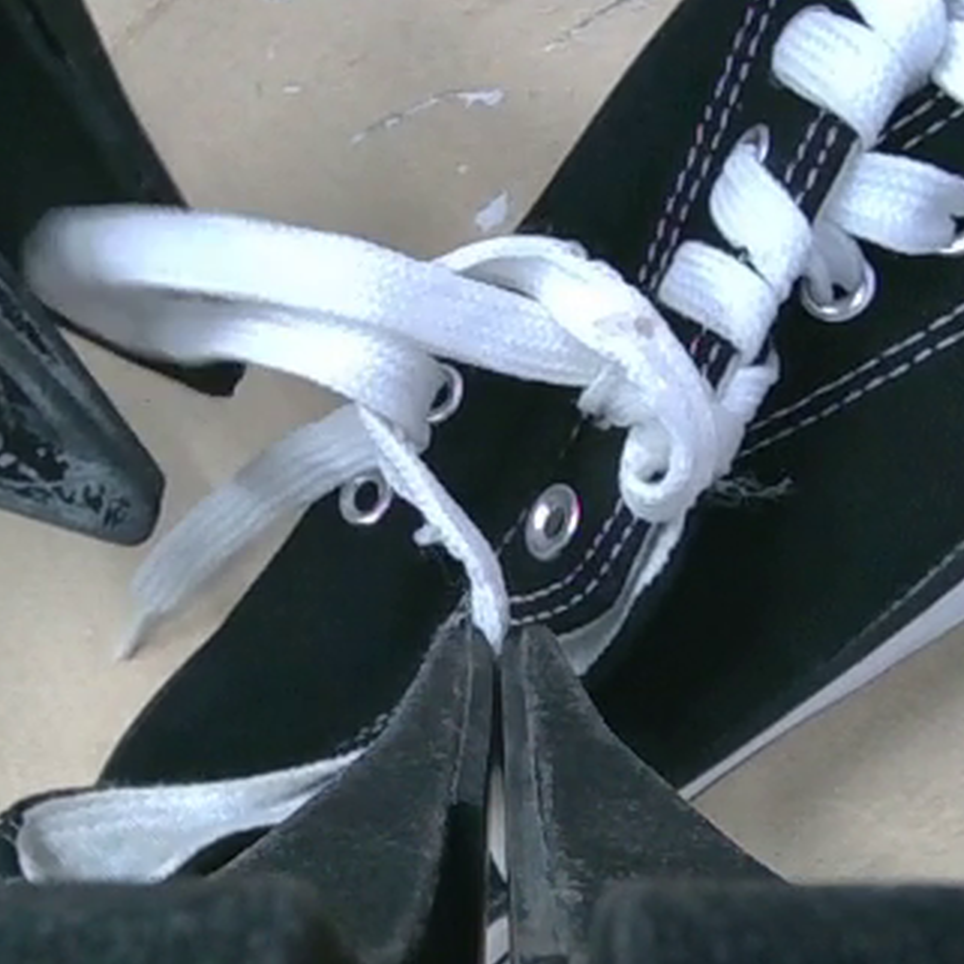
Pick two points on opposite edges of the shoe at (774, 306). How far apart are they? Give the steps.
Actual size ≈ 8.7 cm
Endpoints: (641, 56), (945, 625)
Size in pixels = sqrt((945 - 641)^2 + (625 - 56)^2) = 645 px
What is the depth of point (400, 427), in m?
0.150
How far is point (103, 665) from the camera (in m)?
0.245
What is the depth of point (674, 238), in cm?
17.3
